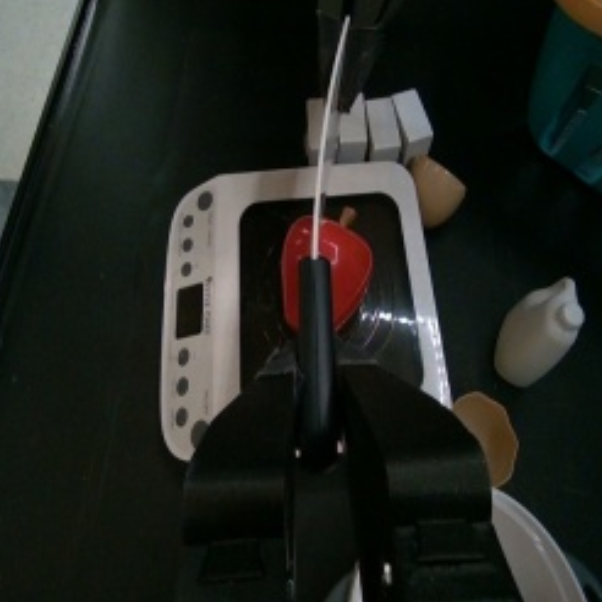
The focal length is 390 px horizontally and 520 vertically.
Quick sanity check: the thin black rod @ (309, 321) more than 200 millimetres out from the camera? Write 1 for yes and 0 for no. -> 0
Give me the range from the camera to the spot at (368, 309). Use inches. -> ~10.4 inches
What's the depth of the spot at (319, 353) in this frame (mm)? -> ~118 millimetres
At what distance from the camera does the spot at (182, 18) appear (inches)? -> ~16.5 inches
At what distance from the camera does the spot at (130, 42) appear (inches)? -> ~16.0 inches
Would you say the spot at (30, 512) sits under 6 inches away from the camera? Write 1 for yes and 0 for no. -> 0
